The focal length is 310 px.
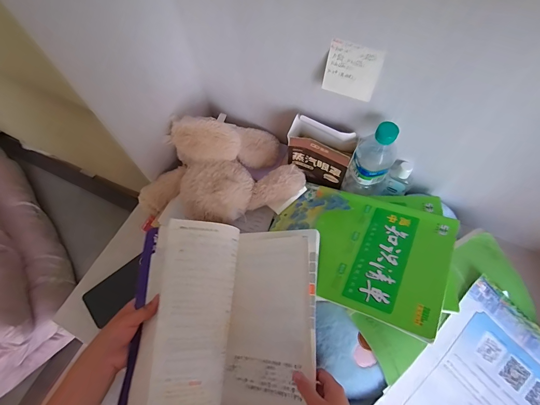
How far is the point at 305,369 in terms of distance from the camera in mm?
448

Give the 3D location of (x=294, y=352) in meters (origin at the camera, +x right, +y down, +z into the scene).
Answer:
(0.036, 0.225, 0.462)

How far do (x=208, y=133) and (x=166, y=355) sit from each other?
0.363m

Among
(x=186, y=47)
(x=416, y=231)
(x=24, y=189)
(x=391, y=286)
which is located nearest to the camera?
(x=391, y=286)

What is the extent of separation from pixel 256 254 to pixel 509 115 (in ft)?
1.336

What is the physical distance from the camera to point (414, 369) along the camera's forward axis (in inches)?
18.00

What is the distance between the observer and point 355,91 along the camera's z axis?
0.451 meters

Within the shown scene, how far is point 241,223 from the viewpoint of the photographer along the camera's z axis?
23.89 inches

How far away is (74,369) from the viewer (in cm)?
40.0

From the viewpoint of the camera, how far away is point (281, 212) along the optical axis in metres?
0.577

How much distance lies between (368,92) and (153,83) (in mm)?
394

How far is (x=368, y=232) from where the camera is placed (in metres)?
0.517

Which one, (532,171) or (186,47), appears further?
(186,47)

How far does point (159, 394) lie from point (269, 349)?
0.169 meters

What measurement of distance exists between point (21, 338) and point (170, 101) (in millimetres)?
605

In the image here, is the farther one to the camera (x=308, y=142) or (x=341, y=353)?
(x=308, y=142)

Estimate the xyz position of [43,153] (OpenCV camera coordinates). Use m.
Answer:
(-0.795, -0.172, 1.080)

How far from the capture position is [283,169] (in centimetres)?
56.8

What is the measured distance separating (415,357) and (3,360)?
838 millimetres

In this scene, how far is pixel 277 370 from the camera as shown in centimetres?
47.1

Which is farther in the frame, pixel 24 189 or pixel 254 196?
pixel 24 189

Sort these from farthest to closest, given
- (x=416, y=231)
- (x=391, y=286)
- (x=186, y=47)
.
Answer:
1. (x=186, y=47)
2. (x=416, y=231)
3. (x=391, y=286)

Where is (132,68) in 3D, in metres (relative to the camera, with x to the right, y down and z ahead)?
(-0.242, -0.237, 0.544)
